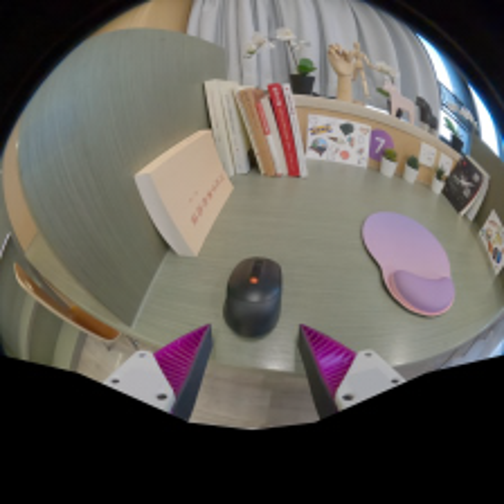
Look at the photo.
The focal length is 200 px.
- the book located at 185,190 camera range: 28.1cm
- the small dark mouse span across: 5.7cm
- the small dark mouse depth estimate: 21.2cm
